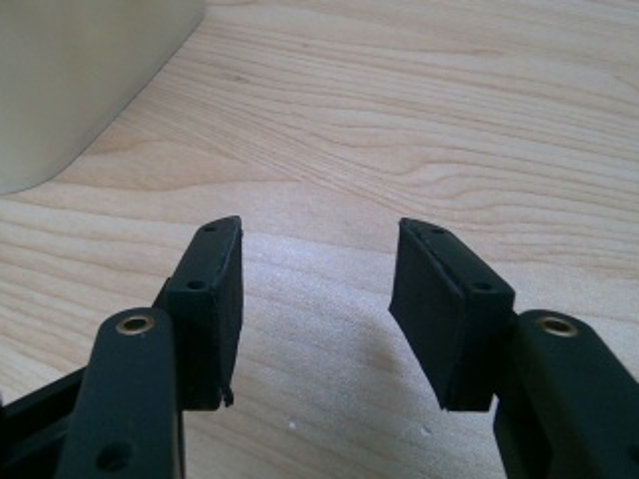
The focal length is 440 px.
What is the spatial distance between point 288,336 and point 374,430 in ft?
0.11

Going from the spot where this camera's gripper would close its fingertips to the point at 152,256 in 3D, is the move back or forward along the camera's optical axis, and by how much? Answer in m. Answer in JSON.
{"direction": "forward", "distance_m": 0.020}

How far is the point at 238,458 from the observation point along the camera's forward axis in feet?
0.34

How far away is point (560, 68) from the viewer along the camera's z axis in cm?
18.3

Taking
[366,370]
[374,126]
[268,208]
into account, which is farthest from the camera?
[374,126]

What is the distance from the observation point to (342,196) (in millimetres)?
146

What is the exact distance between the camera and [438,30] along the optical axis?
195 mm

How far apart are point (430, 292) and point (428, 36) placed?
148mm

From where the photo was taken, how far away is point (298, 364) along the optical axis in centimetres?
11.7

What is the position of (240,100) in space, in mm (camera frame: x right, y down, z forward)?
(-32, -55, 170)

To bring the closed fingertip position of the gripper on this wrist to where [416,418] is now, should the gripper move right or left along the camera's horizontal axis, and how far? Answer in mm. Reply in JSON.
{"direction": "right", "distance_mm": 25}

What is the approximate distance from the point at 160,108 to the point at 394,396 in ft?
0.44

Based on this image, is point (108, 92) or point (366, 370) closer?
point (366, 370)

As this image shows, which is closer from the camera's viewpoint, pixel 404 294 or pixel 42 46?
pixel 404 294

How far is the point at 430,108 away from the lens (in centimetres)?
17.0

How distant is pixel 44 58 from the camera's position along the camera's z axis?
0.13 metres

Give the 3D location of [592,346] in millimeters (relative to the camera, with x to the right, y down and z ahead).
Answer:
(40, 16, 67)

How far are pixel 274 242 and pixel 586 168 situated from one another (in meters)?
0.11

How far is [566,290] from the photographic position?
13.1 cm

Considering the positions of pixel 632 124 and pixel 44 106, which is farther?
pixel 632 124

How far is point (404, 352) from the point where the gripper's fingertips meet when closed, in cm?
3.4

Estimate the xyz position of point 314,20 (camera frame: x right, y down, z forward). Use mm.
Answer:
(-3, -100, 199)

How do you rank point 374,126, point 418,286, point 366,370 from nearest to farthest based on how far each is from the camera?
point 418,286 → point 366,370 → point 374,126

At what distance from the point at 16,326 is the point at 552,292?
6.15 inches

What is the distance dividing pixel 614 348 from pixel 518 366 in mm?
74

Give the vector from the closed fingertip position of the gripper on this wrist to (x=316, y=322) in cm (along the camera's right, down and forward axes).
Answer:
(-0.1, 1.7, 1.1)

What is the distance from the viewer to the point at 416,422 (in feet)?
0.36
